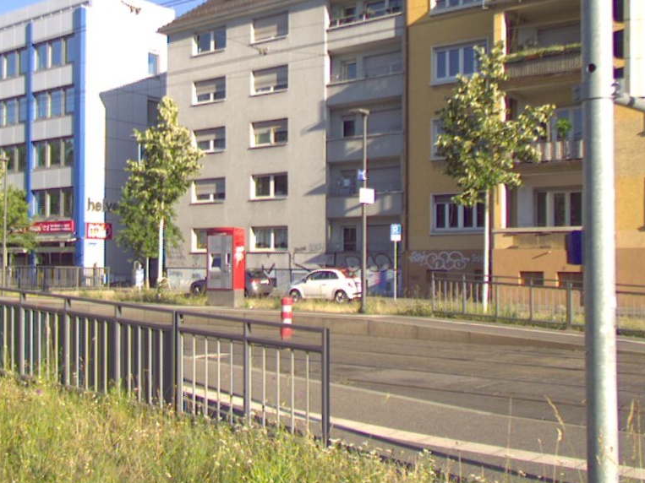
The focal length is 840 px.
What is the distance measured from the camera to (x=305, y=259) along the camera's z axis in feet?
142

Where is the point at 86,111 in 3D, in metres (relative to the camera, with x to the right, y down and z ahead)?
(-15.29, -8.25, 53.21)

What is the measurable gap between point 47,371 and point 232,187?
3893cm

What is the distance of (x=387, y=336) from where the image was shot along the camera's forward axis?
53.5ft

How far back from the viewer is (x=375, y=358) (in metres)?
12.7

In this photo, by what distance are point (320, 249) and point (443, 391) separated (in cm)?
3315

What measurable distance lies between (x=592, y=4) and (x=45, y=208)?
5350cm

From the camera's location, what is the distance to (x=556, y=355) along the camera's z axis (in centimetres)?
1404

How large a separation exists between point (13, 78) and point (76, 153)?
921cm

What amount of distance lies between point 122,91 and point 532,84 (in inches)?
1199

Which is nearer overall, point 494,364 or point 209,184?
point 494,364

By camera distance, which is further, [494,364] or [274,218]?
[274,218]

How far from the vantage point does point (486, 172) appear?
64.5ft

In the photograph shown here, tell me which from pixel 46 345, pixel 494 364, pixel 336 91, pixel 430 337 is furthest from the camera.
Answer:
pixel 336 91

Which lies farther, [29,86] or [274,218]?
[29,86]

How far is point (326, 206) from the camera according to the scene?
42.9 meters

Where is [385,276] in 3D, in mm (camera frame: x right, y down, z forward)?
(2860, 1599, 40972)

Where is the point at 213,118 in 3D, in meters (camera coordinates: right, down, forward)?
(-6.13, -6.68, 46.80)

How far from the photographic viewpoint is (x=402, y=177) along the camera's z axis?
40.7 meters

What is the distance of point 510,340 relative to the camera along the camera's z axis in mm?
15077

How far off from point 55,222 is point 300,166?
64.2 ft

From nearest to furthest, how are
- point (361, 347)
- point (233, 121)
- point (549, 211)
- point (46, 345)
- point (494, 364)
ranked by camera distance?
point (46, 345), point (494, 364), point (361, 347), point (549, 211), point (233, 121)

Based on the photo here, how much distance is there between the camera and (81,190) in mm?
52758
